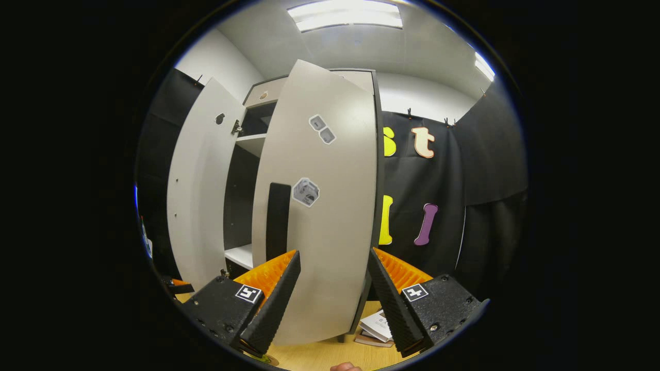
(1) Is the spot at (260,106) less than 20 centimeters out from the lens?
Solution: No.
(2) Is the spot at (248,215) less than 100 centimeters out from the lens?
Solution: Yes.
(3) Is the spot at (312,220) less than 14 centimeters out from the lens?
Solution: No.
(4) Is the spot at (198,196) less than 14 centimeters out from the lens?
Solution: No.
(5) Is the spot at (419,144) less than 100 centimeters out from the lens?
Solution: Yes.
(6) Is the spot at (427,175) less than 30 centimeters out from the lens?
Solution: No.
